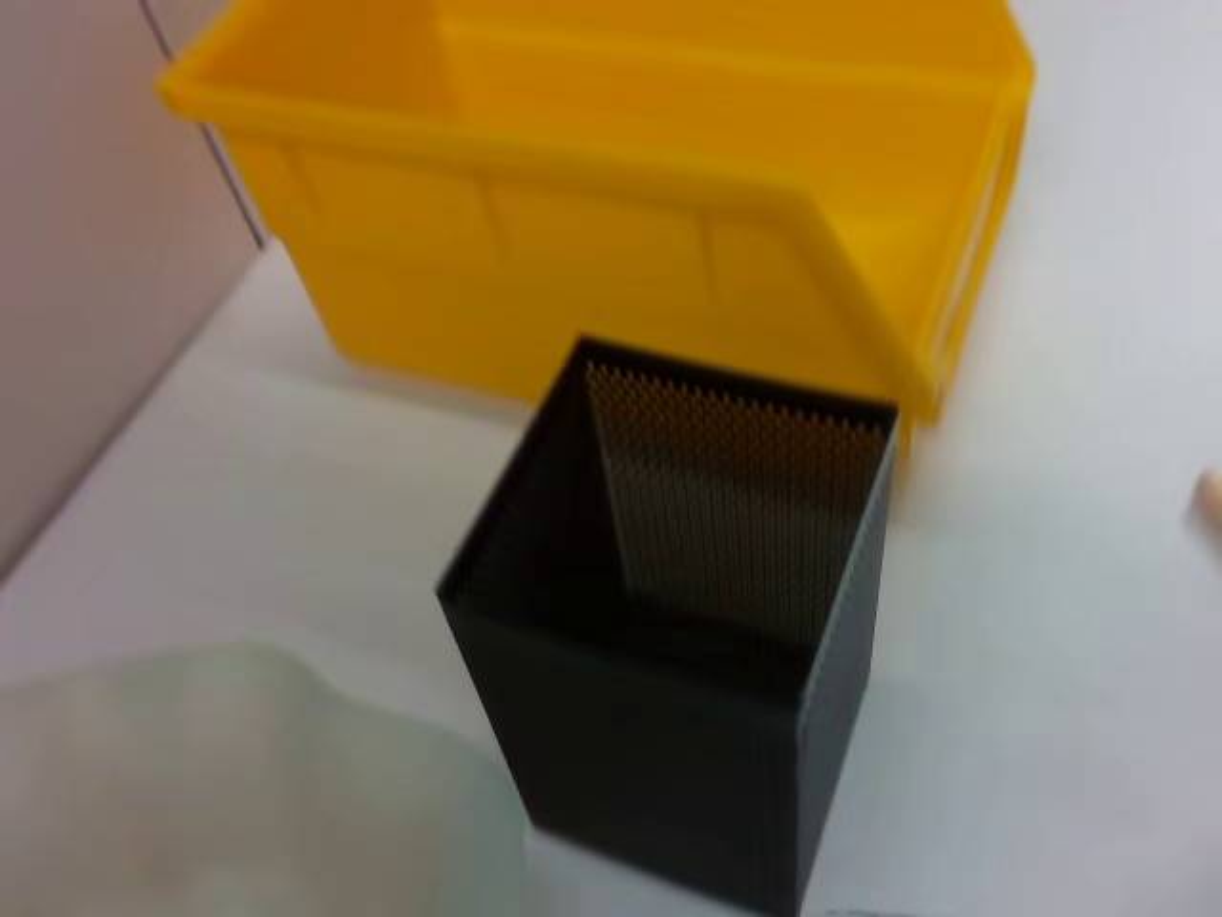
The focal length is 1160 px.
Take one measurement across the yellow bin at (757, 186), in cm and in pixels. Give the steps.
Actual size ~ 23.4 cm
Edges: (262, 211), (1003, 211)
Apparent size = 1003 - 262 = 741 px
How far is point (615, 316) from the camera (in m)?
0.333
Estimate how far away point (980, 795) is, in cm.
29.2
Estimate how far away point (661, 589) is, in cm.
32.5
